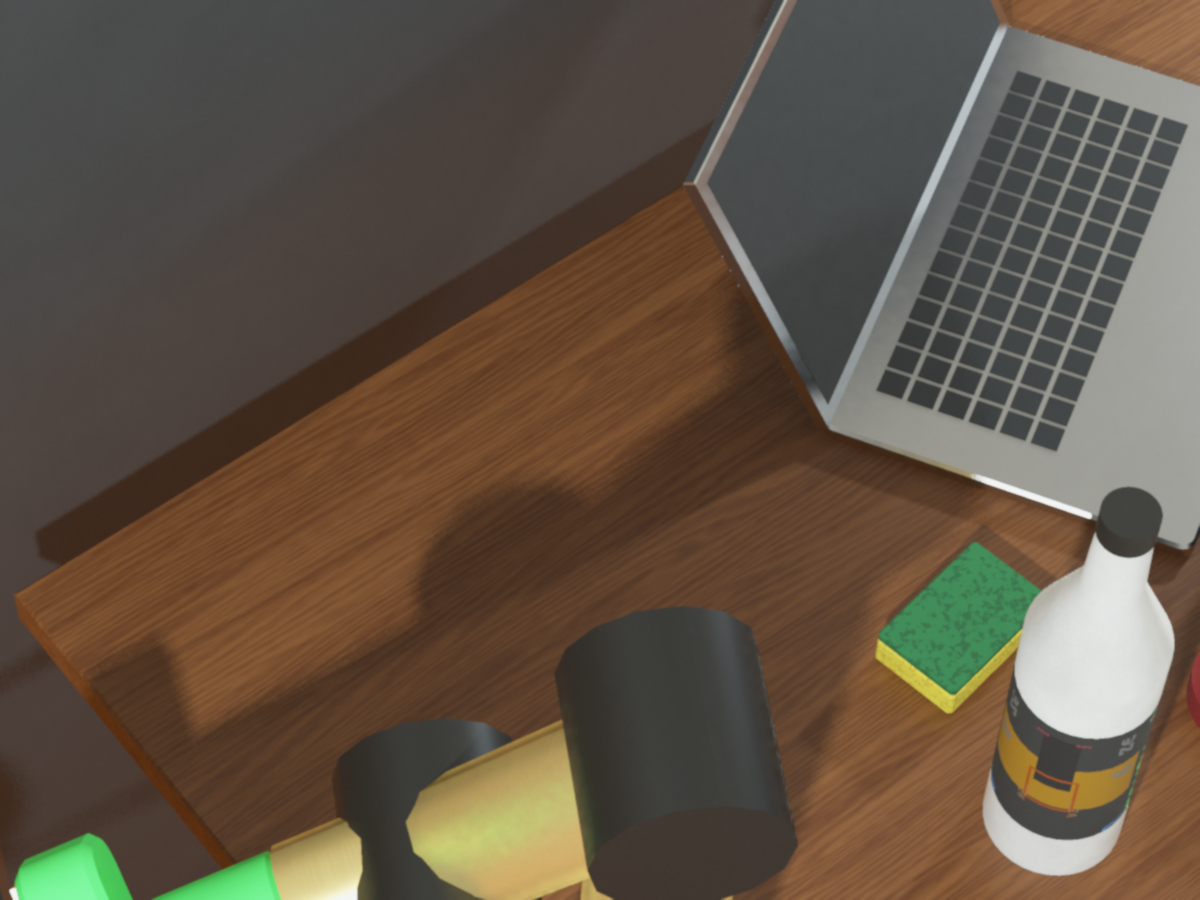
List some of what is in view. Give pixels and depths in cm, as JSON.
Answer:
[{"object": "bottle", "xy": [1082, 699], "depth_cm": 180.0}, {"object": "laptop", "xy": [971, 248], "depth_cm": 217.5}]

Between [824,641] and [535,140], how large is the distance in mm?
403

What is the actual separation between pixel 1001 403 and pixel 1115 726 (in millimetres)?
335

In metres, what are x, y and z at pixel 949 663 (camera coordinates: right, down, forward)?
(0.193, 0.118, 1.996)

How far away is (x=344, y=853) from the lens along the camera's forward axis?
164.9cm

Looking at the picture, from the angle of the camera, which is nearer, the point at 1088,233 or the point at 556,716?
the point at 556,716

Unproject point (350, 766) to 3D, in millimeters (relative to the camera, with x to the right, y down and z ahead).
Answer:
(-115, 146, 1672)

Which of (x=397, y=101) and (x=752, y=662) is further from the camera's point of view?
(x=397, y=101)

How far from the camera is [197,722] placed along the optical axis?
1995 millimetres

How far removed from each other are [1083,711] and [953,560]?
240 mm

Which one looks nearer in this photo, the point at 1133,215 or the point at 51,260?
the point at 51,260

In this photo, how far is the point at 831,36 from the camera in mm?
2086

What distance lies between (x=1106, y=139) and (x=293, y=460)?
543mm

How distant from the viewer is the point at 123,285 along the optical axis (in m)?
2.063

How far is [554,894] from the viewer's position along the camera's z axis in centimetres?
194.1

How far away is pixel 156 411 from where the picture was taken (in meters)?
2.178

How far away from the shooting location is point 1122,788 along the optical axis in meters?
1.892

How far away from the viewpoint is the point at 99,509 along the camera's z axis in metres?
2.214
